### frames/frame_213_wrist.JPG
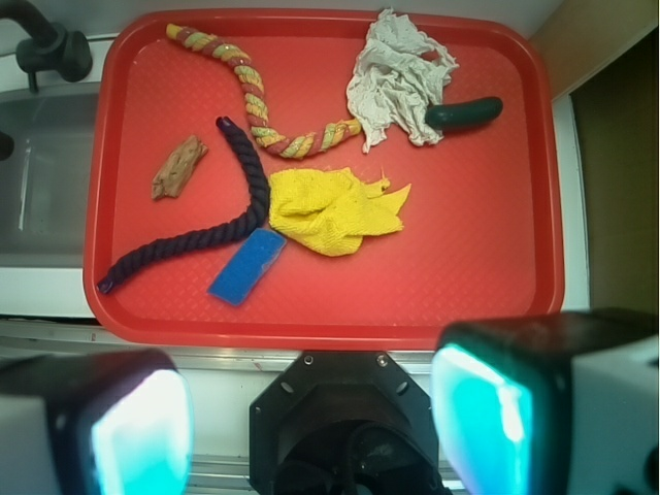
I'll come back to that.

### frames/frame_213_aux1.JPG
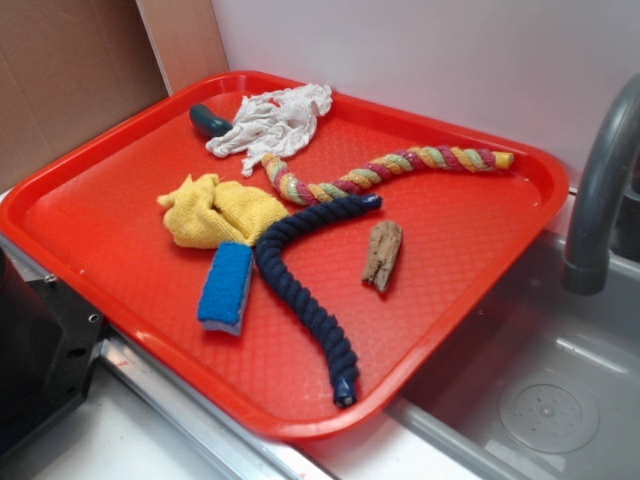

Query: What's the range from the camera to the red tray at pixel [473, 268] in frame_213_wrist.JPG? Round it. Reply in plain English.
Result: From where the picture was taken, the red tray at pixel [473, 268] in frame_213_wrist.JPG is about 30 centimetres away.
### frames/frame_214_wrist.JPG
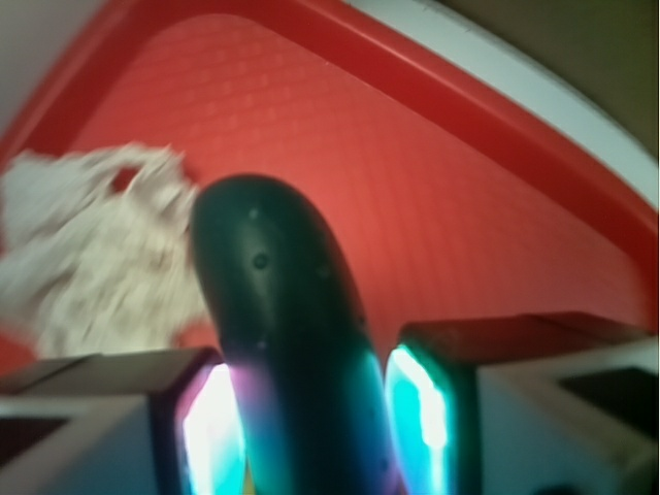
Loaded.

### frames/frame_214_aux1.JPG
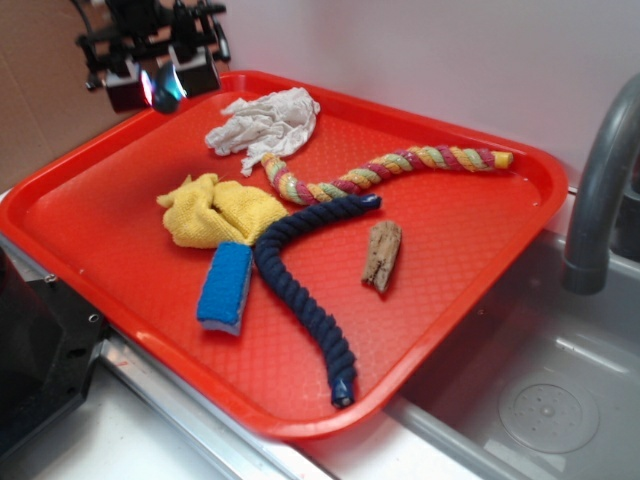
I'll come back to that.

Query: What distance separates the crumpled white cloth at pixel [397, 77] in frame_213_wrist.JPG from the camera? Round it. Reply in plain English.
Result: The distance from the camera to the crumpled white cloth at pixel [397, 77] in frame_213_wrist.JPG is 31 centimetres.
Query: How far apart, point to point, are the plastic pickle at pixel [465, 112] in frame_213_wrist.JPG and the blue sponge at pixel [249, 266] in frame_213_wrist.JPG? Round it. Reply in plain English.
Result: The actual distance between the plastic pickle at pixel [465, 112] in frame_213_wrist.JPG and the blue sponge at pixel [249, 266] in frame_213_wrist.JPG is close to 24 centimetres.
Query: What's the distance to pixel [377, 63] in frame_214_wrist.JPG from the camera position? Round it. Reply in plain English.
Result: From the look of it, pixel [377, 63] in frame_214_wrist.JPG is 15 centimetres from the camera.
